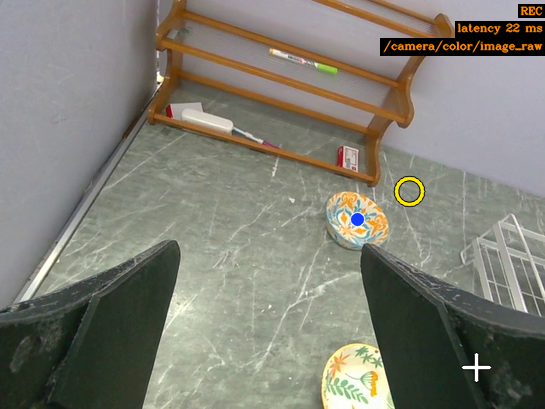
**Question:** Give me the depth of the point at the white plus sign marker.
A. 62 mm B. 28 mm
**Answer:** A

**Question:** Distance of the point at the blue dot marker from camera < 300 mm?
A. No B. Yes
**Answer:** A

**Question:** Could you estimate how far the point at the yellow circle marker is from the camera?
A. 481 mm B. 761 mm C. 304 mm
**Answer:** B

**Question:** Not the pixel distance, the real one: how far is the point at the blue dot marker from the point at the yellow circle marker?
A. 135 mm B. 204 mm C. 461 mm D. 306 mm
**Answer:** B

